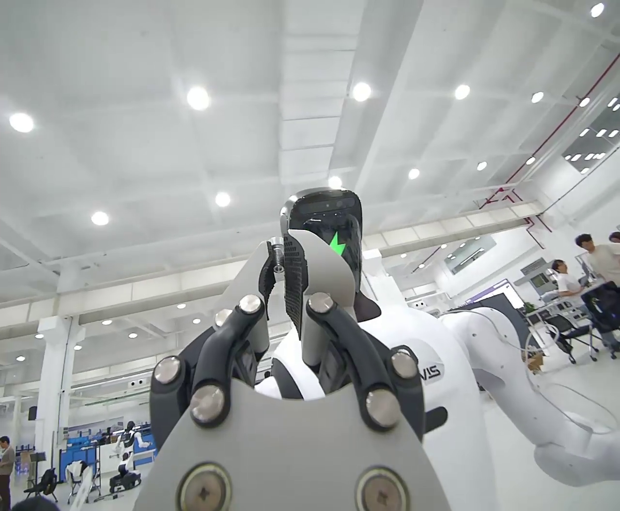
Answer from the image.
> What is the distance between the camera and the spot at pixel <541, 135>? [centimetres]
about 375.2 centimetres
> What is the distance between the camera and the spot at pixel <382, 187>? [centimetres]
about 407.0 centimetres
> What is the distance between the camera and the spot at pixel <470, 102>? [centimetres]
about 308.4 centimetres
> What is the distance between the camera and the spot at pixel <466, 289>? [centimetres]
about 536.7 centimetres
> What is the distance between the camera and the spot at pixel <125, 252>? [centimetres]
about 402.4 centimetres
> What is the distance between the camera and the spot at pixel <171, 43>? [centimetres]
about 212.0 centimetres
